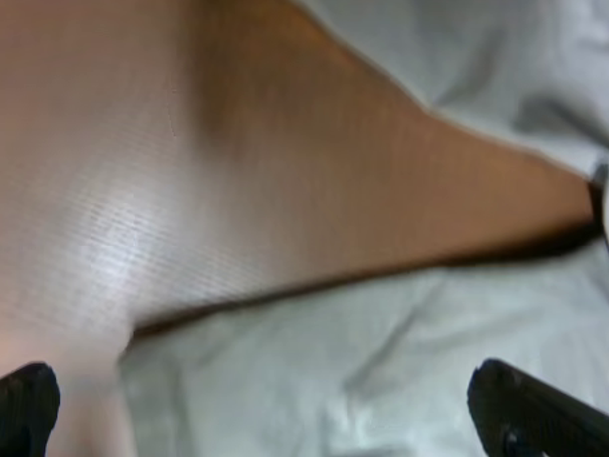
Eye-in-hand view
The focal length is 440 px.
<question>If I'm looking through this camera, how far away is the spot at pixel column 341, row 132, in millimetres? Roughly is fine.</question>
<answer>197 millimeters</answer>
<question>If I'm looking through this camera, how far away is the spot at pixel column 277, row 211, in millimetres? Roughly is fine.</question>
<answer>203 millimeters</answer>
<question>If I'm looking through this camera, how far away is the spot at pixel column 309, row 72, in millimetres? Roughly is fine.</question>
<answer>186 millimeters</answer>
